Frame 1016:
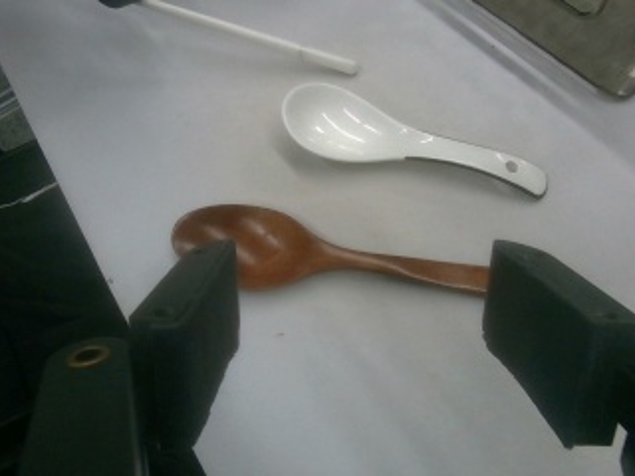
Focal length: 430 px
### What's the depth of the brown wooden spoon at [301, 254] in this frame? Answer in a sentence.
The scene depth at the brown wooden spoon at [301, 254] is 19.4 centimetres.

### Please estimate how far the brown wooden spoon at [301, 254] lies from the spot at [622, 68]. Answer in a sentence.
From the brown wooden spoon at [301, 254] to the spot at [622, 68] it is 18.3 centimetres.

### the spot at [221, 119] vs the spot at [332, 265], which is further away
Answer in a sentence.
Of the spot at [221, 119] and the spot at [332, 265], the camera is farther from the spot at [221, 119].

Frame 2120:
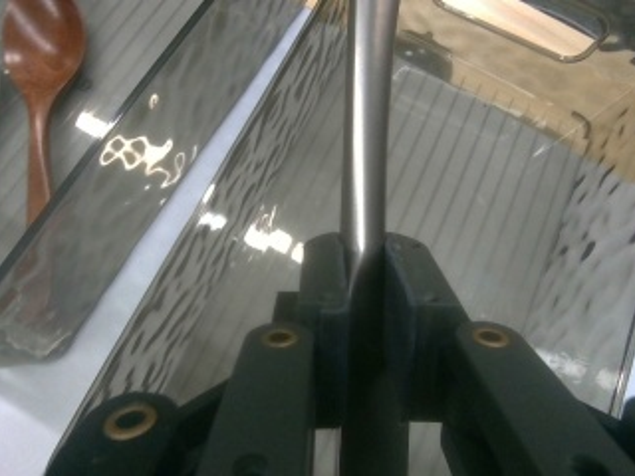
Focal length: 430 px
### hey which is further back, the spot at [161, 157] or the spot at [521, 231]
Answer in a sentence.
Between the spot at [161, 157] and the spot at [521, 231], the greater distance from the camera belongs to the spot at [521, 231].

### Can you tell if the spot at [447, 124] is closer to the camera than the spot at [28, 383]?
nope

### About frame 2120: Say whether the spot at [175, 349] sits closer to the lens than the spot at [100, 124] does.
yep

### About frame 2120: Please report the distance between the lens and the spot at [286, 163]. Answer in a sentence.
The spot at [286, 163] has a depth from the camera of 23.2 centimetres.

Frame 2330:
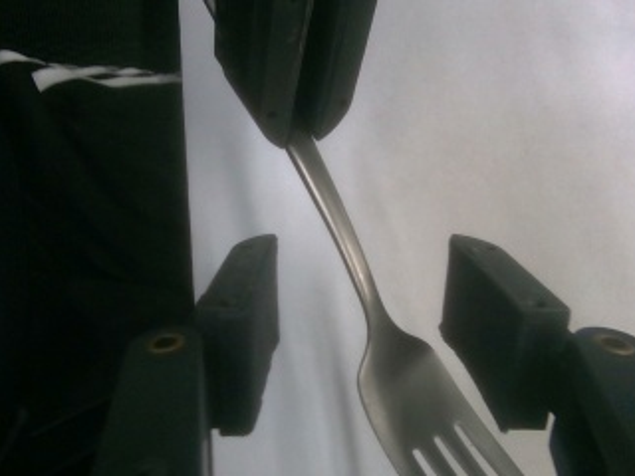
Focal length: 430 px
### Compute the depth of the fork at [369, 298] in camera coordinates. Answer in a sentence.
From the lens, the fork at [369, 298] is about 10.4 centimetres away.

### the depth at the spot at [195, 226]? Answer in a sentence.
The distance from the camera to the spot at [195, 226] is 16.0 centimetres.

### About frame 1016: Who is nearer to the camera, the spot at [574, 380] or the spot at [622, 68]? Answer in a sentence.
When the spot at [574, 380] and the spot at [622, 68] are compared by distance to the camera, the closer is the spot at [574, 380].

